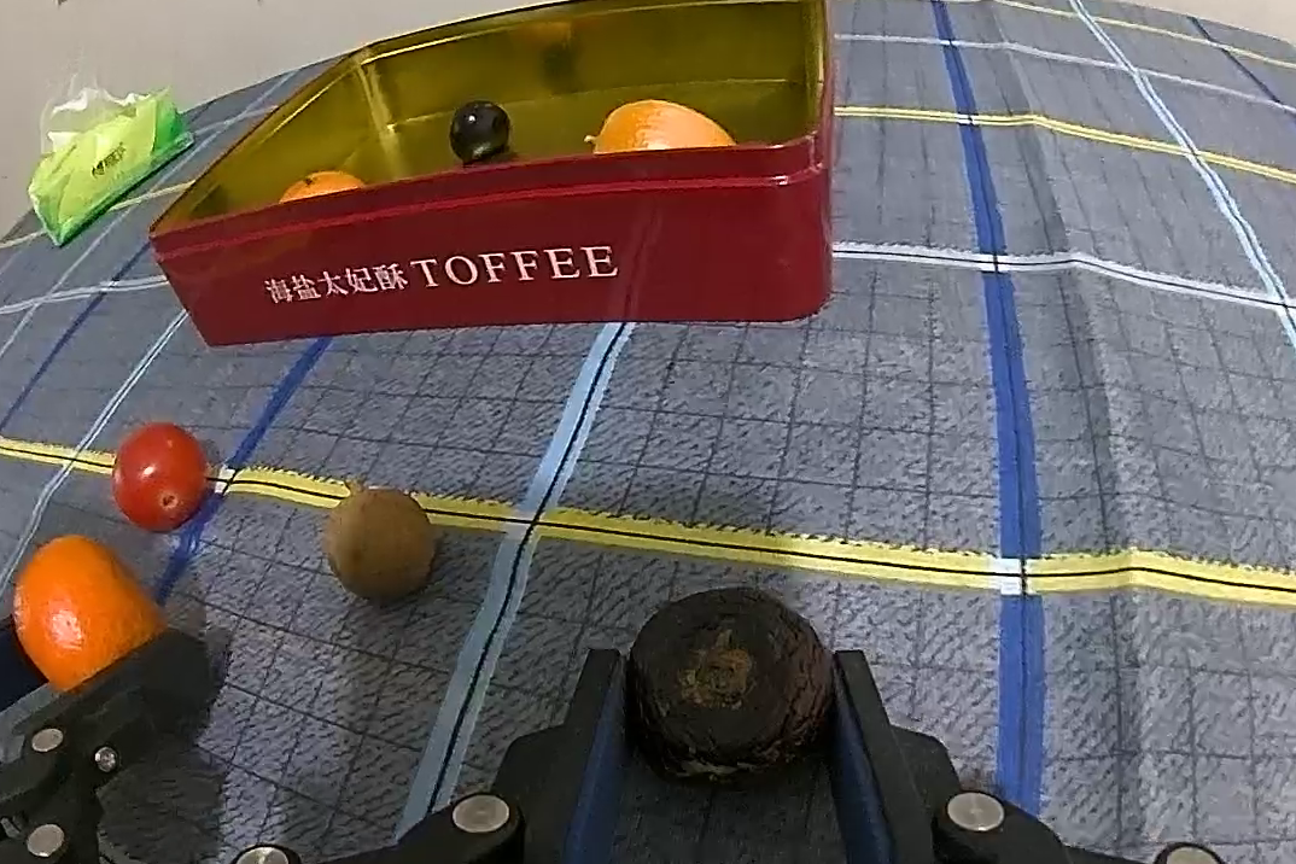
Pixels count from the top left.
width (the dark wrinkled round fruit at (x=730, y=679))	1.2 in
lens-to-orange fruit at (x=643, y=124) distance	6.8 in
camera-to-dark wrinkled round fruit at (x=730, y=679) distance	4.3 in
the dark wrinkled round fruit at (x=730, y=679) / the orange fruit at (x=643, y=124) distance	5.4 in
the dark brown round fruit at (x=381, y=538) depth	5.6 in
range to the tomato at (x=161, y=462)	6.3 in
